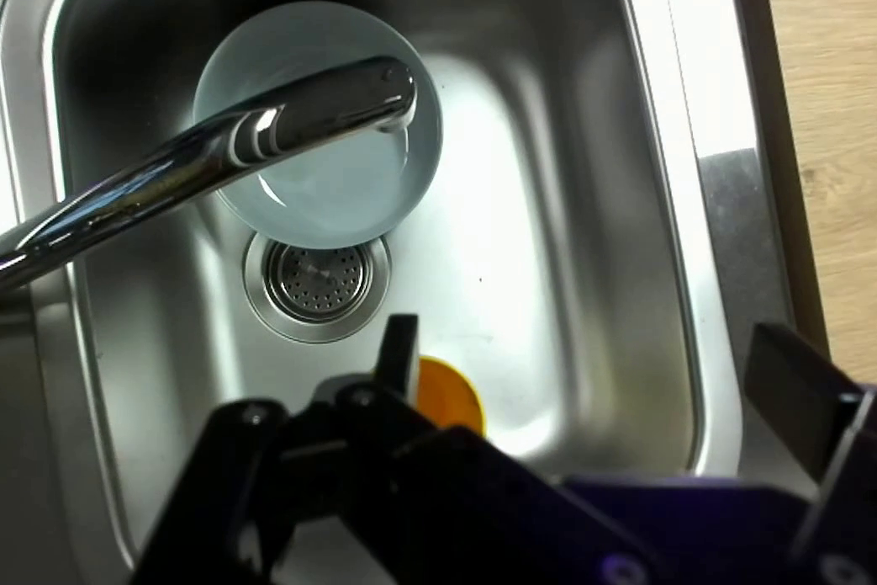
Question: If a point cloud filter discards everything nearer than a cutoff distance, which of the drain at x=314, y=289 or the chrome faucet could survive while the other is cut? Return JSON.
Answer: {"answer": "the drain"}

Question: In a mirrored, selfie-style preview of this shot, which way from the chrome faucet is the drain: left or right? Return JSON.
Answer: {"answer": "left"}

Question: To tow the chrome faucet farther from the drain, which way should the robot drag it, right or left? Return JSON.
Answer: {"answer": "left"}

Question: Suppose a depth sensor's output is colored so far things are bright and near things are dark. Which of the drain or the chrome faucet shows up darker? Return JSON.
Answer: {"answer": "the chrome faucet"}

